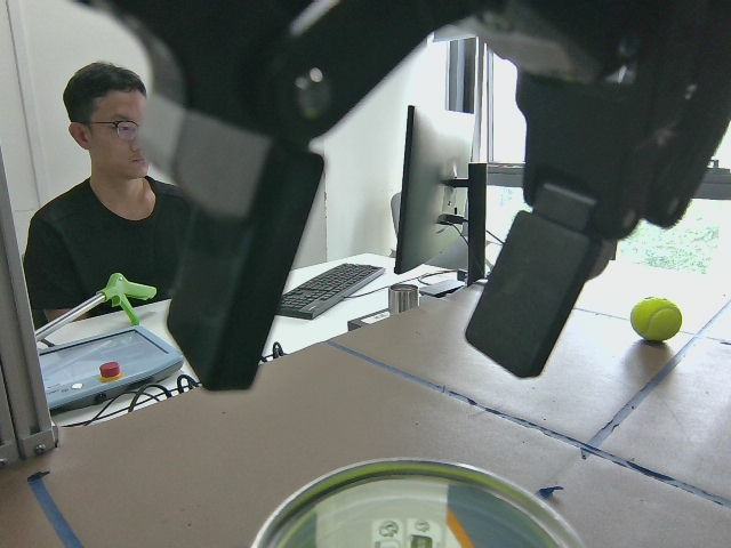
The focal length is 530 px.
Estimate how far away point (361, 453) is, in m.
0.521
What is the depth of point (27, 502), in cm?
45.3
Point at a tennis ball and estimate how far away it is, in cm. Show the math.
Location: (656, 319)
Edge pixels: (656, 297), (656, 340)
Span in pixels = 340 − 297 = 43 px
Physical span ≈ 6.2 cm
Distance = focal length × physical span / span in pixels = 530 × 6.2 / 43 = 76.4 cm
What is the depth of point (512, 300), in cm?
15.7
